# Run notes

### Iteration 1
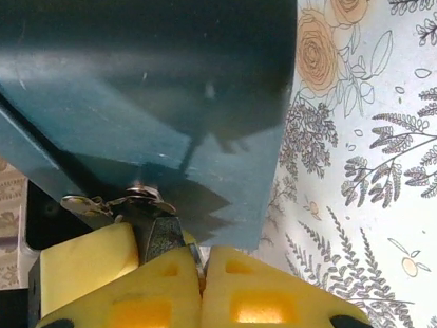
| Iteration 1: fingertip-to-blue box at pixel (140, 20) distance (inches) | 2.2 |

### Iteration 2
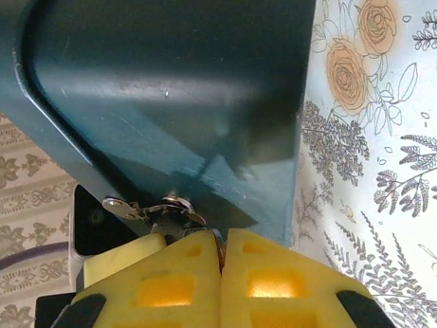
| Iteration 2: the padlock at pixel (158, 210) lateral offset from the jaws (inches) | left by 0.9 |
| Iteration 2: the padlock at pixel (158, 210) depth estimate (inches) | 5.3 |
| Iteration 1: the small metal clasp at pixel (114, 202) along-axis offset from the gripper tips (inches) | 1.6 |
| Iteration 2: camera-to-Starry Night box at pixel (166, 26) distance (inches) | 3.0 |
